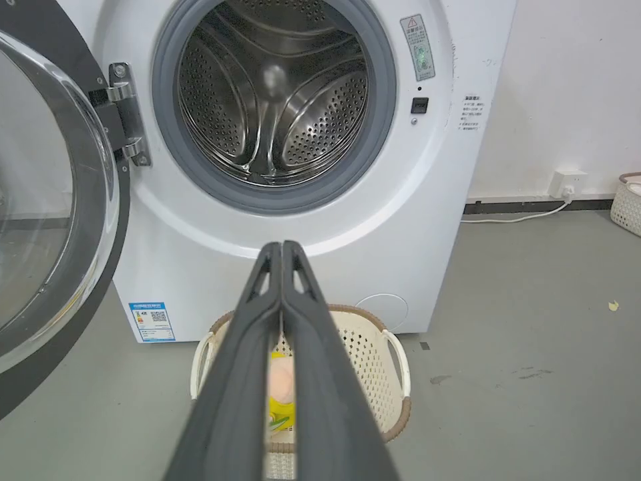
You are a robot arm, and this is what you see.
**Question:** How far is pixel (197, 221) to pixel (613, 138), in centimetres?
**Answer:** 135.0 centimetres

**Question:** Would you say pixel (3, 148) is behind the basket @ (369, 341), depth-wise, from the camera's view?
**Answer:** no

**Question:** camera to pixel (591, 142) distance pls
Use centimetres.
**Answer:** 111.4 centimetres

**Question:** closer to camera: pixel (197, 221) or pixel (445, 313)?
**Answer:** pixel (197, 221)

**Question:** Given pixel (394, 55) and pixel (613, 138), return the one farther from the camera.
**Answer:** pixel (613, 138)

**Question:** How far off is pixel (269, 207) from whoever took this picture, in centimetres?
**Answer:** 53.3 centimetres

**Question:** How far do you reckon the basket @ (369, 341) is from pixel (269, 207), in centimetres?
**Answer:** 29.3 centimetres

